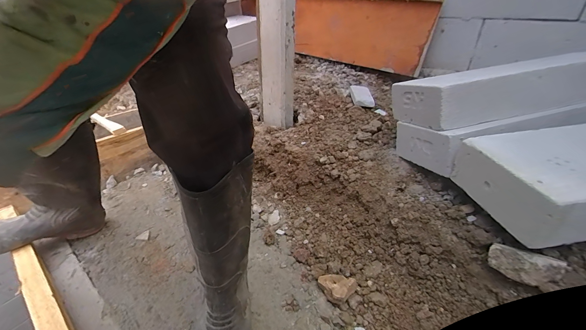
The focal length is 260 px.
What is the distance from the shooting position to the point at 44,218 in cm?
60.7

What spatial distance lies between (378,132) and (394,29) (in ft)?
1.82

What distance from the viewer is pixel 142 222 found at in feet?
2.43

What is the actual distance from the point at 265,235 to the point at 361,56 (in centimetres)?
101.3

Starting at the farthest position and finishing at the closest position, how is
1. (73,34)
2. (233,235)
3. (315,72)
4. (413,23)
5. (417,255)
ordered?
(315,72)
(413,23)
(417,255)
(233,235)
(73,34)

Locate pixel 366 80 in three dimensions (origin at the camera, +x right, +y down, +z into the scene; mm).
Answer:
(339, -388, 1213)

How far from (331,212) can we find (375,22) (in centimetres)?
93.0

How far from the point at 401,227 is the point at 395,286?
0.13m

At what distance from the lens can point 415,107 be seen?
649 mm

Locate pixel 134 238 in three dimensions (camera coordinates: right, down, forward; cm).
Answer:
(-41.9, 19.2, 69.8)

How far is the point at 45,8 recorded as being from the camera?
17.1cm

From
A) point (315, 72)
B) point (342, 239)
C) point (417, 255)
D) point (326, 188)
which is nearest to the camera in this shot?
point (417, 255)

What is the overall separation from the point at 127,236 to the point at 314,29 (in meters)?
1.27

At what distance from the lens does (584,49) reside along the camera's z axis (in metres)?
1.16

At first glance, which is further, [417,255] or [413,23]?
[413,23]

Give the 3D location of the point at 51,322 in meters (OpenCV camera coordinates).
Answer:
(-0.409, 0.267, 0.449)

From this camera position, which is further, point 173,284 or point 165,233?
point 165,233

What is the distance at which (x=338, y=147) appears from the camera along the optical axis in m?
0.80

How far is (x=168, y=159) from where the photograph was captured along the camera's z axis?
0.31m

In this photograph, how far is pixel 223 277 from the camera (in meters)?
0.36

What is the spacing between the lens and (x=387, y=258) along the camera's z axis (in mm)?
603

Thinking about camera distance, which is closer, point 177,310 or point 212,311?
point 212,311

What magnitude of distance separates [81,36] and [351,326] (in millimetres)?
590
